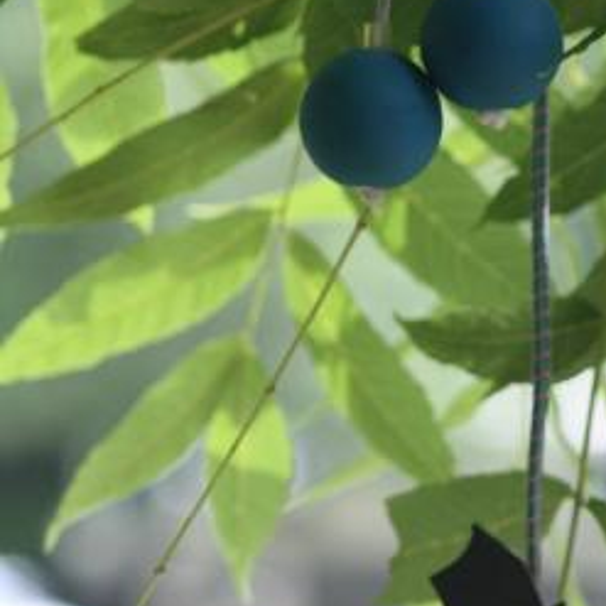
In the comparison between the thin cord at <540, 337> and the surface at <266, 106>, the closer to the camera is the thin cord at <540, 337>.
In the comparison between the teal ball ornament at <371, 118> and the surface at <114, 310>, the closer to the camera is the teal ball ornament at <371, 118>.
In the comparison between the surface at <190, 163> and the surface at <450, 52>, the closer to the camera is the surface at <450, 52>.
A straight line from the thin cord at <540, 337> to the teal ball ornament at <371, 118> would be 3.2 inches long.
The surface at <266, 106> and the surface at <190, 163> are 1.2 inches apart.
